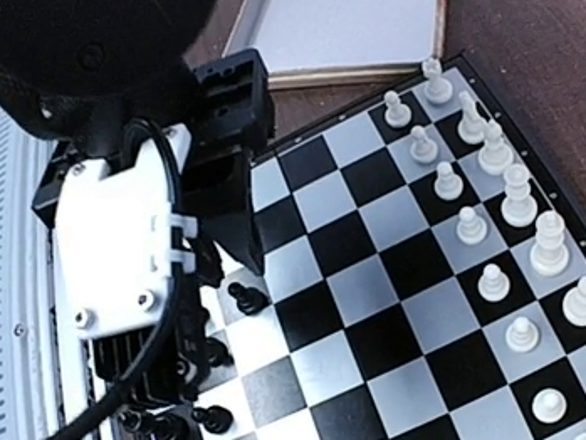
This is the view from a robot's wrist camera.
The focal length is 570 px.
- Range to the point at (408, 69)? Reply in plain English.
- 36.4cm.
- What's the range from the camera to the point at (472, 259)? Reply in plain English.
- Estimated at 28.3cm.
- Is it the point at (34, 390) or the point at (74, 56) that's farther from the camera? Reply in plain English.
- The point at (34, 390) is deeper.
- The point at (472, 259) is how far from the point at (34, 390)? Reply in plain English.
- About 31.0cm, straight-line.
- What distance separates the point at (118, 140) from the camera? Reply in plain English.
- It's roughly 19.9cm from the lens.
- Estimate the true distance between the point at (402, 422) and the point at (373, 5). Reply in plain English.
- Just about 31.1cm.
- Need to know how much deeper the point at (373, 5) is than the point at (402, 422). Reply in plain English.
- Just about 16.4cm.
